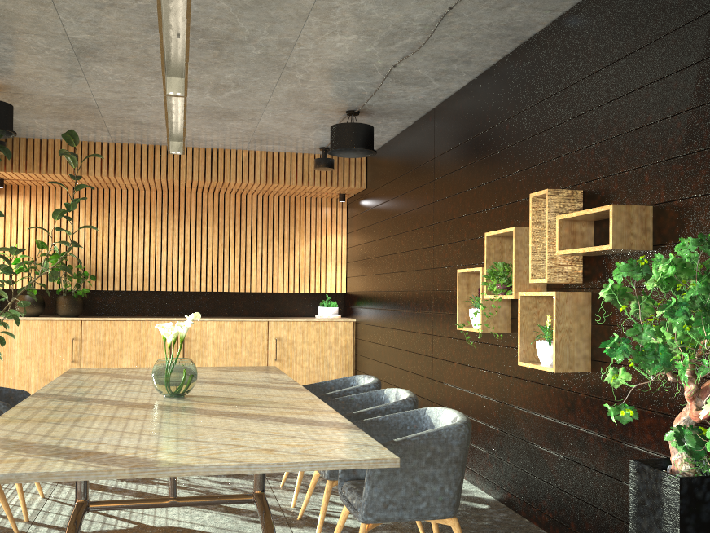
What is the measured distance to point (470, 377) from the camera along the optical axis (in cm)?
624

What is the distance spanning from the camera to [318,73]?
20.4 feet

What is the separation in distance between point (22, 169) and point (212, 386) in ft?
17.0

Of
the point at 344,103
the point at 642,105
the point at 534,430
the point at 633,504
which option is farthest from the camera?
the point at 344,103

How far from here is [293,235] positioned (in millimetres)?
10732

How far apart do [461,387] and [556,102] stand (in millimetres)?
2685

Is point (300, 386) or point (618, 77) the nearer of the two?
point (618, 77)

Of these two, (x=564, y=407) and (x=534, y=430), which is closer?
(x=564, y=407)

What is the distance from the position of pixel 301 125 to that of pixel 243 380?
11.5 feet

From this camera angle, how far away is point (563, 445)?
15.5ft

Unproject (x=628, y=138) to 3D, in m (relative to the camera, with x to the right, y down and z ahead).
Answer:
(1.55, -0.72, 4.13)

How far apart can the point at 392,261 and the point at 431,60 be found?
3.14 m

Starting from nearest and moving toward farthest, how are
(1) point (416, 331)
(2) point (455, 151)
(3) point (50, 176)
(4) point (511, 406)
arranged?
1. (4) point (511, 406)
2. (2) point (455, 151)
3. (1) point (416, 331)
4. (3) point (50, 176)

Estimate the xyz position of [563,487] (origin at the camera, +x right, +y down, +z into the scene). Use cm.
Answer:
(136, 144, 471)

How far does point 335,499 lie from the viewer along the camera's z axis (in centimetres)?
560

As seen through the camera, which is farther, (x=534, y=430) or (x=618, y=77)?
(x=534, y=430)

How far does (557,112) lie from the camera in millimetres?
4917

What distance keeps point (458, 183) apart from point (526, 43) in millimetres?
1543

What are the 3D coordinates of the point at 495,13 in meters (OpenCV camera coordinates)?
(0.94, -1.69, 4.89)

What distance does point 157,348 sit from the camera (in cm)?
962

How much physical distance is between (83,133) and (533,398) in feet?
20.3

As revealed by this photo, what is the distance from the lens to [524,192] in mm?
5346

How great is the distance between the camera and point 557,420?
15.8 ft
